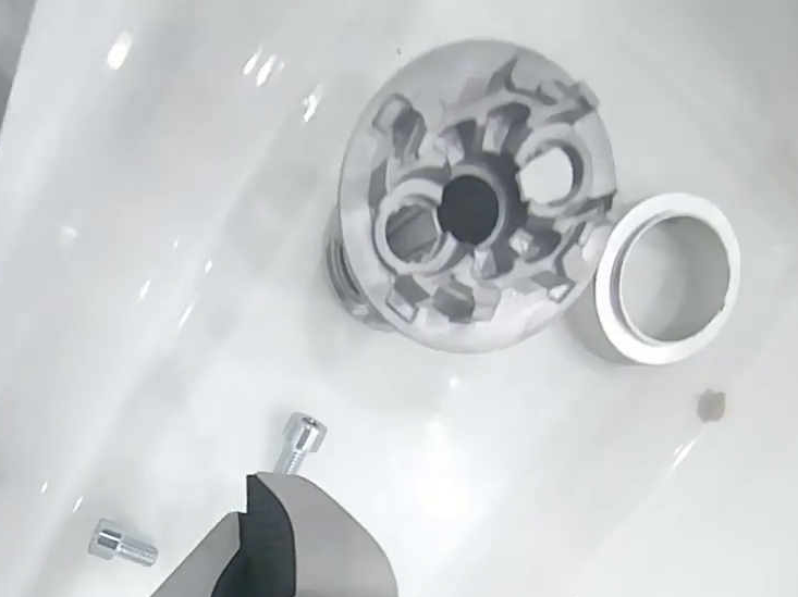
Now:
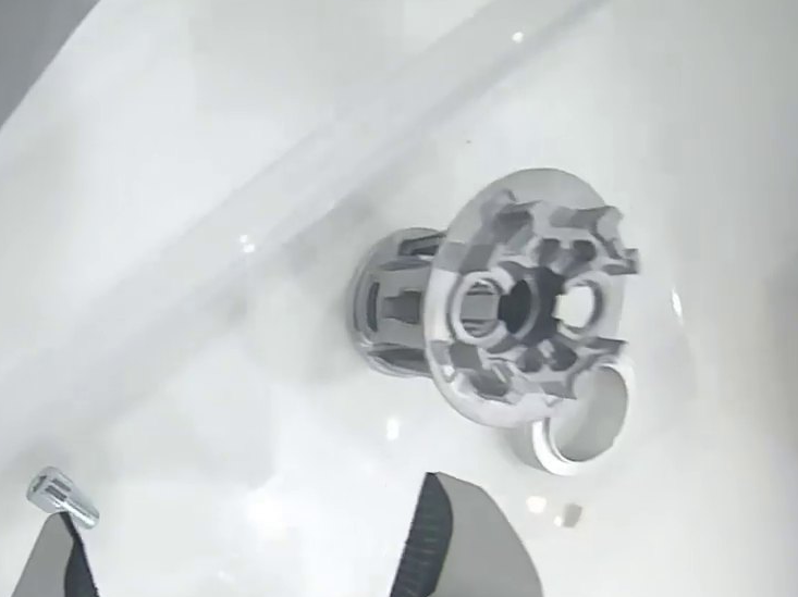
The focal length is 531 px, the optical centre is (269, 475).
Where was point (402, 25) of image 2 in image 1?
out of view
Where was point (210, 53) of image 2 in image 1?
[105, 105]
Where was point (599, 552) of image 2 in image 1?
[771, 438]
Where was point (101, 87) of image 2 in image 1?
[29, 181]
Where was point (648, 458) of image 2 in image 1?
[794, 303]
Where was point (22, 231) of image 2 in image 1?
[14, 328]
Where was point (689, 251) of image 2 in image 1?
[740, 40]
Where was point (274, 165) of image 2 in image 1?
[201, 174]
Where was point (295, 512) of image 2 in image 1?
[355, 496]
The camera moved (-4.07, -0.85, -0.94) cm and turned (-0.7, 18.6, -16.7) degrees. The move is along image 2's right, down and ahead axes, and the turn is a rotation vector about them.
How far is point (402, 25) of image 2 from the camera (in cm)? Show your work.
Same point in image 1: out of view, so can't triangulate
Depth ≈ 14.3 cm
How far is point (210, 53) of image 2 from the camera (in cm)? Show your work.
Same point in image 1: (105, 105)
Lens distortion: too large to triangulate
Depth ≈ 13.3 cm
